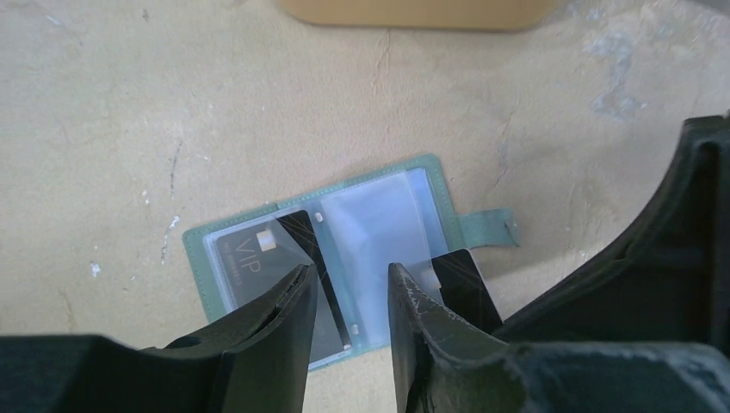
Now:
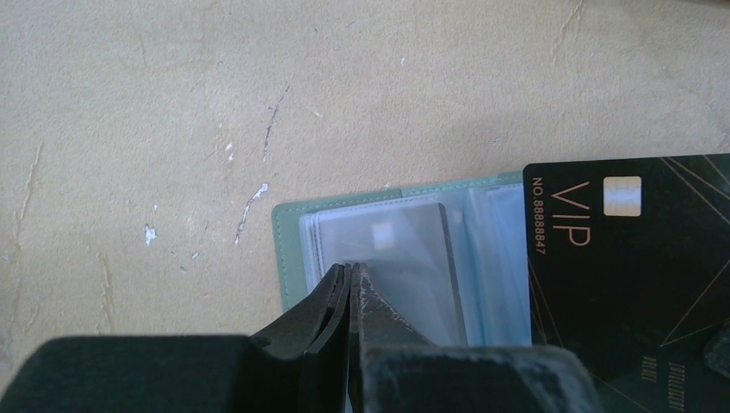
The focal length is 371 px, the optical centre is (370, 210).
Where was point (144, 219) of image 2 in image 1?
[88, 258]
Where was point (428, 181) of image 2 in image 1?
[296, 193]
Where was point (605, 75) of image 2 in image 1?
[414, 94]
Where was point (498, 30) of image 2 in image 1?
[329, 74]
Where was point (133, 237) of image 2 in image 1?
[83, 273]
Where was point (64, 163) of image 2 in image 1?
[17, 227]
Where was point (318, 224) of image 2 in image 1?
[217, 240]
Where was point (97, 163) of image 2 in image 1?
[44, 223]
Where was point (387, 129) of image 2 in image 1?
[260, 161]
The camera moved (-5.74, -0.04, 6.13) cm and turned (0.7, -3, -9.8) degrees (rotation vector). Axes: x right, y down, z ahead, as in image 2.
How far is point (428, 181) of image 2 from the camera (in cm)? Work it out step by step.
Same point in image 1: (296, 193)
Lens distortion: small
With the camera's turn undone = (296, 193) rotated by (-0.7, 3, 9.8) degrees = (319, 187)
Disparity in x = 319 − 428 = -109 px
Pixels from centre = 319 − 370 = -51 px
Depth = (focal length × move right − pixels from centre × move ahead) / disparity = (371 × (-5.74) − (-51) × 6.13) / (-109) = (-2129.54 − (-312.63)) / (-109) = -1816.91 / (-109) = 16.7 cm
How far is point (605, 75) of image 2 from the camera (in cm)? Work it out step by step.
Same point in image 1: (414, 94)
Lens distortion: small
With the camera's turn undone = (414, 94) rotated by (-0.7, 3, 9.8) degrees = (452, 109)
Disparity in x = 452 − 605 = -153 px
Pixels from centre = 452 − 370 = 82 px
Depth = (focal length × move right − pixels from centre × move ahead) / disparity = (371 × (-5.74) − 82 × 6.13) / (-153) = (-2129.54 − 502.66) / (-153) = -2632.2 / (-153) = 17.2 cm
